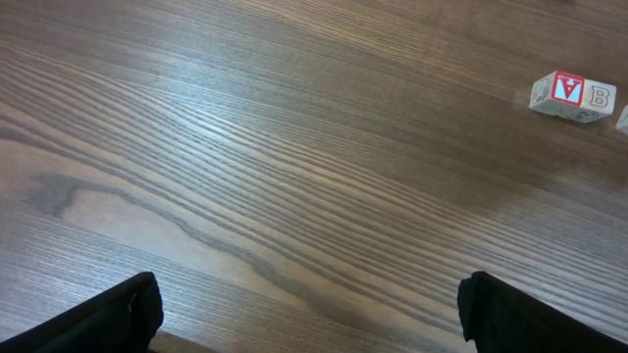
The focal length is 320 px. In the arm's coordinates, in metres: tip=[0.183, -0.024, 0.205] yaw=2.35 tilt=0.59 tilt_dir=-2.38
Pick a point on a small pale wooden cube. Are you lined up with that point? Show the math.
Small pale wooden cube: pixel (596, 108)
Going straight down, the gripper lands at: (311, 241)
Error right in the picture ≈ 0.269 m
Error up in the picture ≈ 0.127 m
Picture right, in the arm's axes = (cos(yaw), sin(yaw)) = (cos(2.35), sin(2.35)) = (-0.703, 0.711)
Picture up, in the arm's axes = (-sin(yaw), cos(yaw)) = (-0.711, -0.703)
Move = error right × picture right + error up × picture up = 0.269 × (-0.703, 0.711) + 0.127 × (-0.711, -0.703) = (-0.279, 0.102) m
Goal = tip + move = (0.183, -0.024) + (-0.279, 0.102) = (-0.096, 0.078) m
Distance to move = √((-0.279)² + 0.102²) = 0.297 m
Lined up (within 0.02 m)? 0.297 ≥ 0.02, so no
